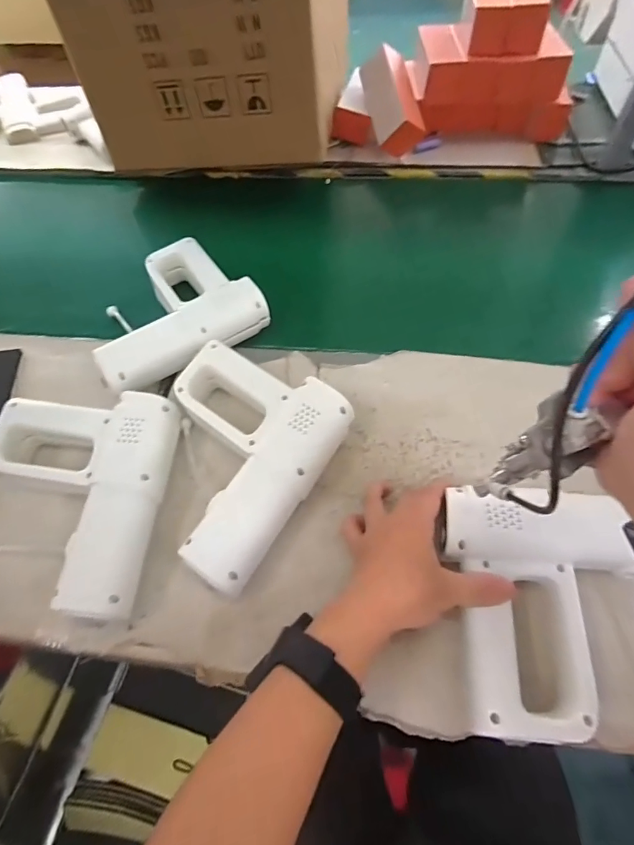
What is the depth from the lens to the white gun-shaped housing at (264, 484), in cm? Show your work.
Edges: (315, 377), (191, 570)
Physical size parallel to the image plane ≈ 23.4 cm
Size in pixels = √((315 − 191)² + (570 − 377)²) = 229 px
Focal length ≈ 450 px
Distance = focal length × physical size / size in pixels = 450 × 23.4 / 229 = 46.0 cm
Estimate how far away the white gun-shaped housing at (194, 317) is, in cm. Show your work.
Edges: (94, 361), (255, 283)
Physical size parallel to the image plane ≈ 23.0 cm
Size in pixels = √((255 − 94)² + (361 − 283)²) = 179 px
Distance = focal length × physical size / size in pixels = 450 × 23.0 / 179 = 57.8 cm
